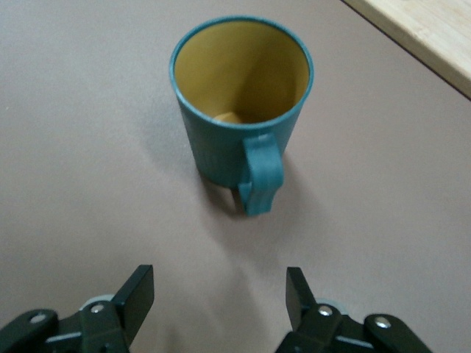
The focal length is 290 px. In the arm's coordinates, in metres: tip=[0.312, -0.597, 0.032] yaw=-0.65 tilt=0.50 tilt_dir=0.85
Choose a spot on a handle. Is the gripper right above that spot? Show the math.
Handle: at (257, 193)
Spot straight below the gripper: (221, 290)
Error right in the picture ≈ 0.022 m
Error up in the picture ≈ 0.049 m
Picture right, in the arm's axes = (cos(yaw), sin(yaw)) = (cos(-0.65), sin(-0.65)) = (0.796, -0.605)
Picture up, in the arm's axes = (-sin(yaw), cos(yaw)) = (0.605, 0.796)
Move = error right * picture right + error up * picture up = 0.022 * (0.796, -0.605) + 0.049 * (0.605, 0.796) = (0.047, 0.026) m
Goal = tip + move = (0.312, -0.597) + (0.047, 0.026) = (0.359, -0.571) m
Length of the move = sqrt(0.047^2 + 0.026^2) = 0.054 m
Lined up (within 0.02 m)? 0.054 >= 0.02, so no
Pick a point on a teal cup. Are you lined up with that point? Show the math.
Teal cup: at (243, 70)
Spot straight below the gripper: (221, 290)
Error right in the picture ≈ 0.017 m
Error up in the picture ≈ 0.151 m
Picture right, in the arm's axes = (cos(yaw), sin(yaw)) = (cos(-0.65), sin(-0.65)) = (0.796, -0.605)
Picture up, in the arm's axes = (-sin(yaw), cos(yaw)) = (0.605, 0.796)
Move = error right * picture right + error up * picture up = 0.017 * (0.796, -0.605) + 0.151 * (0.605, 0.796) = (0.105, 0.110) m
Goal = tip + move = (0.312, -0.597) + (0.105, 0.110) = (0.417, -0.487) m
Length of the move = sqrt(0.105^2 + 0.110^2) = 0.152 m
Lined up (within 0.02 m)? 0.152 >= 0.02, so no
